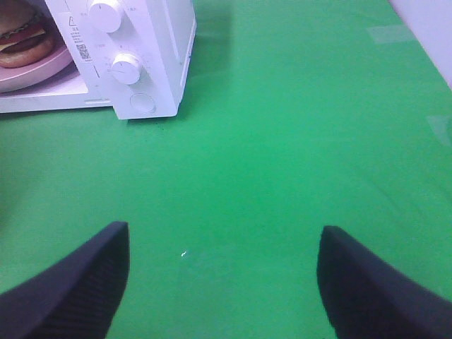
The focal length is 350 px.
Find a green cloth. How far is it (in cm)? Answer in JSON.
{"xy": [309, 126], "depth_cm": 50.8}
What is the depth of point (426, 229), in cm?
38.4
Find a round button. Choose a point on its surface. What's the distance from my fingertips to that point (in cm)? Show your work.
Where the fingertips would meet: at (226, 247), depth ~ 12.0 cm
Round button: at (106, 13), depth ~ 39.9 cm
Ahead = object depth - fingertip depth = 39.9 - 12.0 = 27.9 cm
Right of the fingertips ~ -13.4 cm
Down from the fingertips ~ -19.1 cm
Straight-line distance = sqrt(ahead**2 + right**2 + down**2) = sqrt(27.9**2 + (-13.4)**2 + (-19.1)**2) = 36.4 cm
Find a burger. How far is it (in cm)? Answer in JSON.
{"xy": [27, 35], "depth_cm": 56.1}
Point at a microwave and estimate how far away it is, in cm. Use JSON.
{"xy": [121, 56], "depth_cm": 44.8}
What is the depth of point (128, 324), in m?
0.352
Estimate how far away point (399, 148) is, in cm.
46.4
